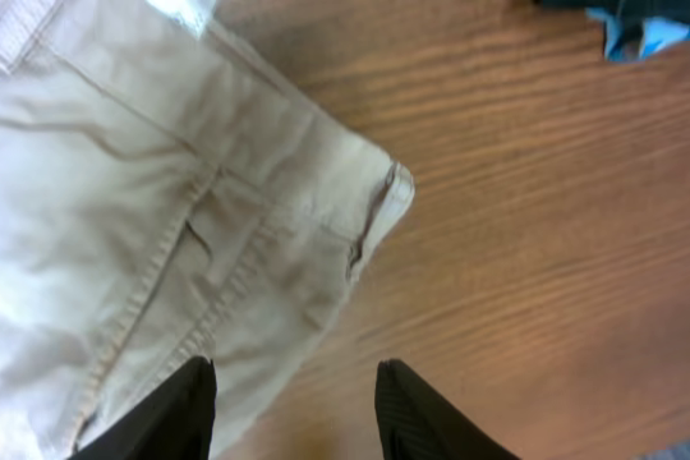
| finger alignment to the blue cloth at 665,32 | 18 cm right and 7 cm up |
| forward gap from the gripper tips along the approach axis to the beige fabric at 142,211 | 12 cm |
| the waistband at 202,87 offset from gripper (L/R) | 4 cm left |
| forward reach from the fingertips to the waistband | 13 cm |
